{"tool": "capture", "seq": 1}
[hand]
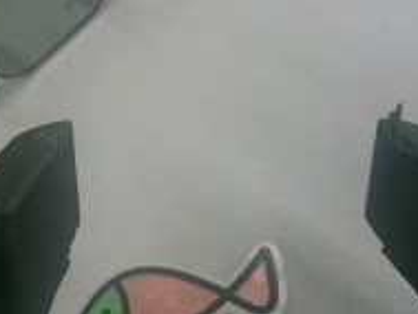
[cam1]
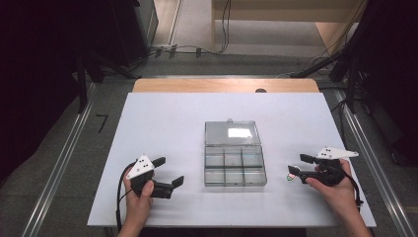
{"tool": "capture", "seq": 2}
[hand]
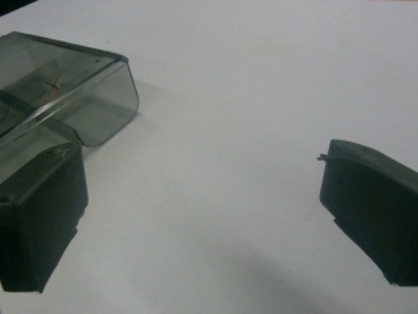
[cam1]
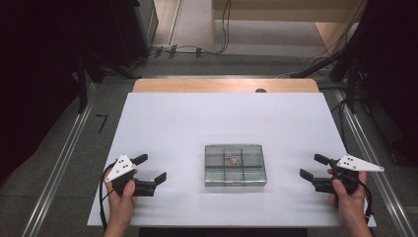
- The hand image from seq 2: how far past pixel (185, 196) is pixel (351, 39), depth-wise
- 109 mm
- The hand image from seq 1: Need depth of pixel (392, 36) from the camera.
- 166 mm
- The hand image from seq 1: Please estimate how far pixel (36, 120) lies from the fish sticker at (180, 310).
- 83 mm
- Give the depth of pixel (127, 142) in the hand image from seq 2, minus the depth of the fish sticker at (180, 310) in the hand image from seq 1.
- 90 mm
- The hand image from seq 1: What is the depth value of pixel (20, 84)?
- 170 mm
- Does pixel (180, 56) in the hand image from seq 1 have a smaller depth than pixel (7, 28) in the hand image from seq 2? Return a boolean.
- true
